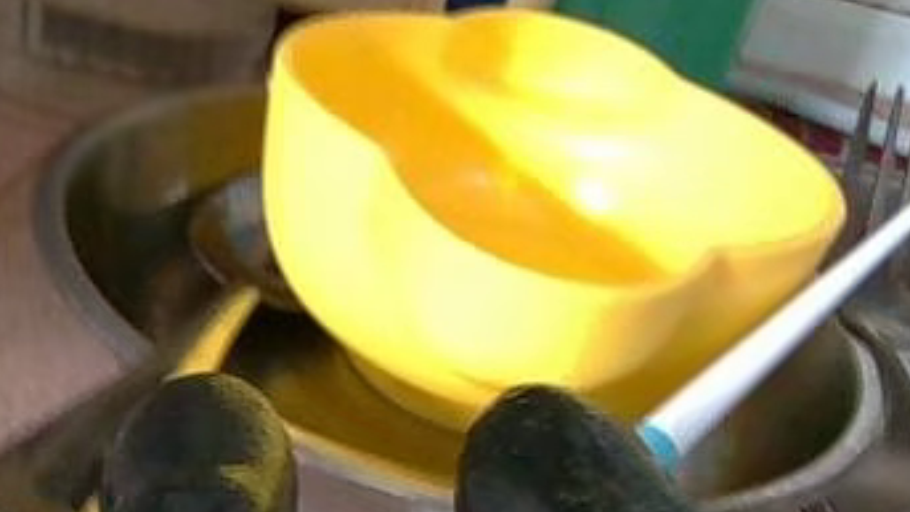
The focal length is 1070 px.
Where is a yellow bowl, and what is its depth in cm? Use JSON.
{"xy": [508, 202], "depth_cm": 24.8}
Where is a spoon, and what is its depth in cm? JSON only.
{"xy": [25, 508], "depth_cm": 12.5}
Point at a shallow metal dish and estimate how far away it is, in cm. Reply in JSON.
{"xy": [120, 189], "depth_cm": 22.6}
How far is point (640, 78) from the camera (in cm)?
24.2
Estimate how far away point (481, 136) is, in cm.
25.1
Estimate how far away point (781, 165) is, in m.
0.21
